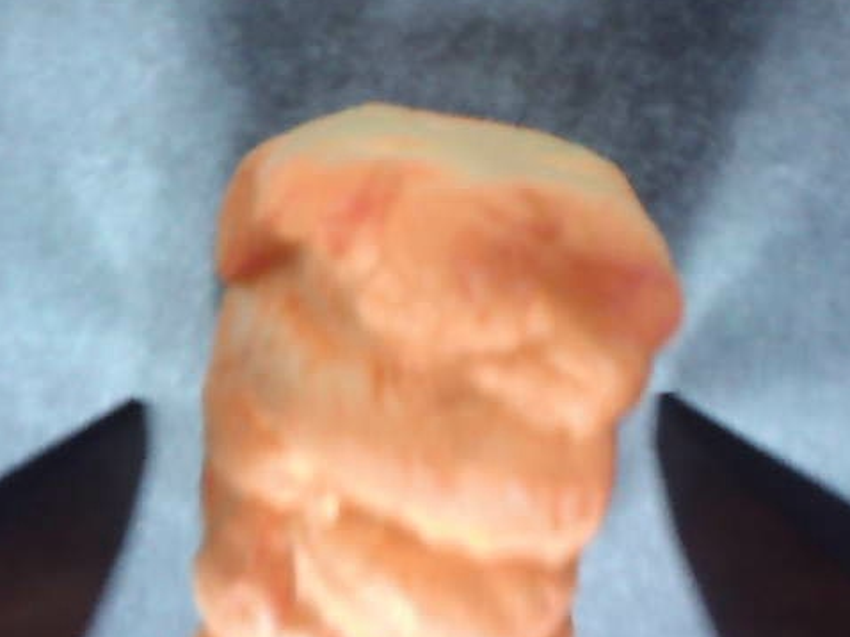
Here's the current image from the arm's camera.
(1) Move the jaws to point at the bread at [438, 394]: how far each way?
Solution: right 3 mm, up 24 mm
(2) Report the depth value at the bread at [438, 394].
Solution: around 86 mm
